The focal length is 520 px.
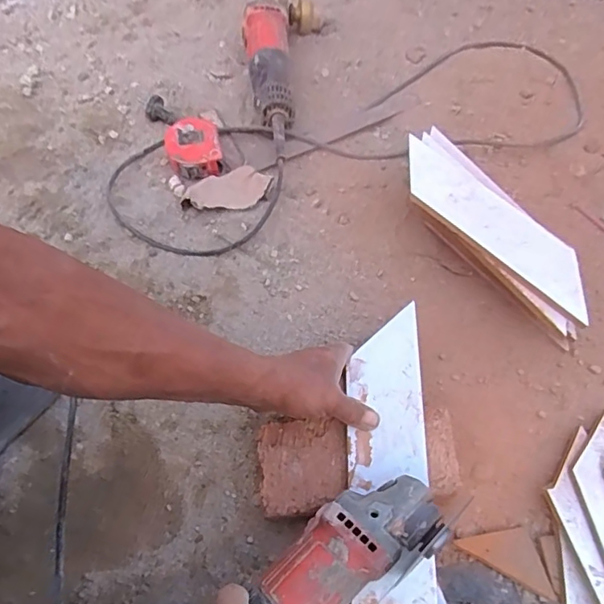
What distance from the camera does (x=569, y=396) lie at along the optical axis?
54.7 centimetres

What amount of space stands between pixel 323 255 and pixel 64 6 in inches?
28.41

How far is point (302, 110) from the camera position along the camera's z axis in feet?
2.81

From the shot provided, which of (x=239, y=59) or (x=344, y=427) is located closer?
(x=344, y=427)

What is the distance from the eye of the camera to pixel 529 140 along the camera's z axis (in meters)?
0.78

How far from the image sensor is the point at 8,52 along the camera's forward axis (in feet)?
3.17

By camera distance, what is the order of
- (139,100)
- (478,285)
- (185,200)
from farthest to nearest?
(139,100) → (185,200) → (478,285)

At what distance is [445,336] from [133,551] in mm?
405

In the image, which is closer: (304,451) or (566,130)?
(304,451)

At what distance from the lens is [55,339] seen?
1.107 feet

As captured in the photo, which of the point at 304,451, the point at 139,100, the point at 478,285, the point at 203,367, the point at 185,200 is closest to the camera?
the point at 203,367

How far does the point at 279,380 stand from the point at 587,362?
0.38 metres

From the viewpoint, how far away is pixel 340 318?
2.055ft

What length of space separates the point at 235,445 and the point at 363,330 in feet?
0.65

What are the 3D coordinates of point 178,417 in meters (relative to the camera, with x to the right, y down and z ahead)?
(-0.134, 0.130, 0.560)

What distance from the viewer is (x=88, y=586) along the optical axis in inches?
18.14

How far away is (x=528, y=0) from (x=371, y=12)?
275 millimetres

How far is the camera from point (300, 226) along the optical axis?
72.3 cm

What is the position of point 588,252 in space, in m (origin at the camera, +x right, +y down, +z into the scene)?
(0.368, -0.057, 0.667)

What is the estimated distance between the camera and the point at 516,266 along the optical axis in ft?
1.86

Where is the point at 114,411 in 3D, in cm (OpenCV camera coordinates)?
(-20.2, 12.4, 56.5)

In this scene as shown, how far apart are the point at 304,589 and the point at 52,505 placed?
30.2 centimetres

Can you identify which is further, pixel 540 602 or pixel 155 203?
pixel 155 203
